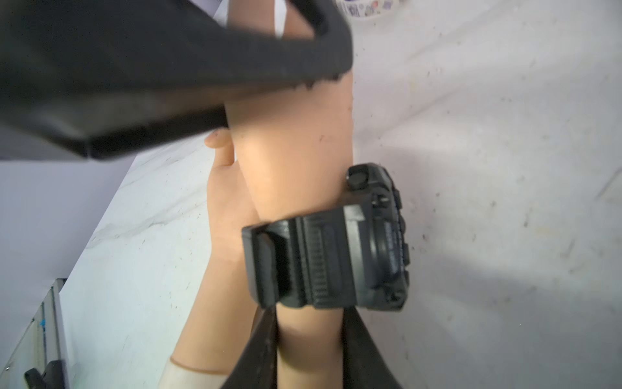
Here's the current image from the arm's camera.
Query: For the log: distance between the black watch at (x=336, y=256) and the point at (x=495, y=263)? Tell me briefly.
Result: ~90 mm
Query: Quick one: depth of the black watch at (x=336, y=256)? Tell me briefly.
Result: Its depth is about 63 mm.
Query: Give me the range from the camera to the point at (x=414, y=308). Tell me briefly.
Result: 112 mm from the camera.
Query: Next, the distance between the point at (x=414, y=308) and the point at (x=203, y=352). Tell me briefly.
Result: 116 mm
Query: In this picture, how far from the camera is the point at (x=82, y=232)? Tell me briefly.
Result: I'd estimate 439 mm.
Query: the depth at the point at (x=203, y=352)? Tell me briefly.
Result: Roughly 120 mm.
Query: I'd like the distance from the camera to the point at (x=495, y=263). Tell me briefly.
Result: That's 102 mm.
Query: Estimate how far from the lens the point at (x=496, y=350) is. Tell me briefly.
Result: It's 92 mm away.
